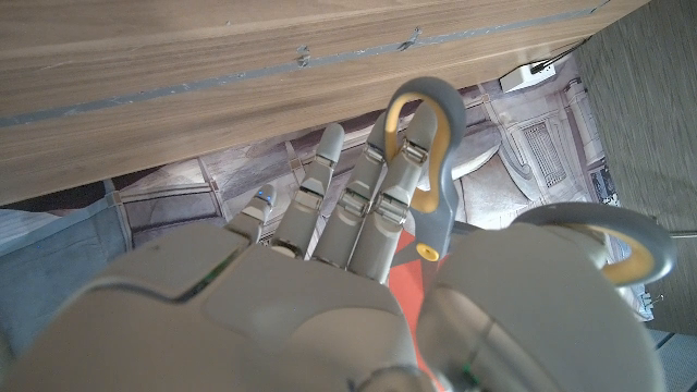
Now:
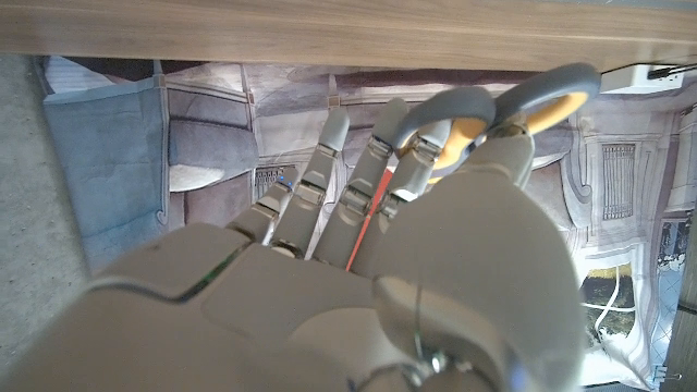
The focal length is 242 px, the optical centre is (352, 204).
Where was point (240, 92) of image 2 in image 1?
[202, 183]
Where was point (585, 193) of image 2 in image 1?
[526, 171]
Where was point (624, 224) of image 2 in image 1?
[564, 186]
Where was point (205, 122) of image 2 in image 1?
[172, 223]
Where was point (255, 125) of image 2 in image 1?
[224, 209]
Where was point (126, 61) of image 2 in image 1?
[73, 190]
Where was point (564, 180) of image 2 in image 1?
[507, 166]
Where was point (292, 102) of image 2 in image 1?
[256, 177]
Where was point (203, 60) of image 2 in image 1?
[158, 165]
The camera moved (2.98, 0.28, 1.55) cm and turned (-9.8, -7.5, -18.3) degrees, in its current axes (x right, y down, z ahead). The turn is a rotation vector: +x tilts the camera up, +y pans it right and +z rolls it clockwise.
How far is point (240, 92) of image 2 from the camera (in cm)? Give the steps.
In image 1: (202, 183)
Lens distortion: small, but non-square pixels can throw off triangulation
Depth ≈ 52.8 cm
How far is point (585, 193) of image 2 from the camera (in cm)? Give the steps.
In image 1: (526, 171)
Lens distortion: small
Without the rotation = (526, 171) rotated by (9.8, 7.5, 18.3) degrees = (592, 193)
Disparity in x = 592 - 585 = 7 px, too small to triangulate
Depth ≈ 62.6 cm
